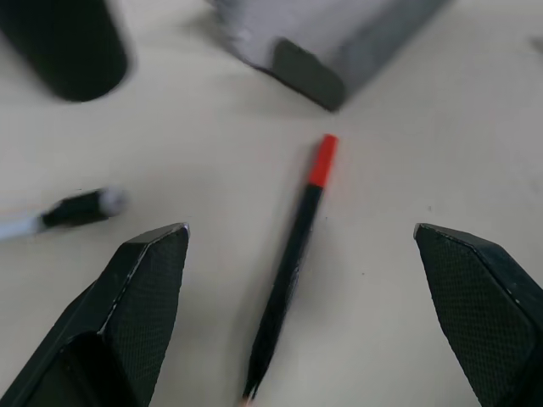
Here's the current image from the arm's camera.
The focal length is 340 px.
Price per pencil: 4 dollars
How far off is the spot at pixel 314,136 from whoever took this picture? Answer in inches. Around 7.5 inches.
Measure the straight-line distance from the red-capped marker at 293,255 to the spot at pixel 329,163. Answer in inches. It's about 2.1 inches.
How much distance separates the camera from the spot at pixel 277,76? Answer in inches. The spot at pixel 277,76 sits about 8.5 inches away.
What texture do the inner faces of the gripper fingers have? They have a fine, grid-like texture.
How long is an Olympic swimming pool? An Olympic swimming pool is 50 metres long.
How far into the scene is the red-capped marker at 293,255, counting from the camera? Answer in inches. Maybe 6.0 inches.
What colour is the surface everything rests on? The surface is a pale greyish white.
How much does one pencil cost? One pencil costs 4 dollars.
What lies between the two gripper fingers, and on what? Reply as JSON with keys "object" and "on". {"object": "pencil-like stick", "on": "pale flat surface"}
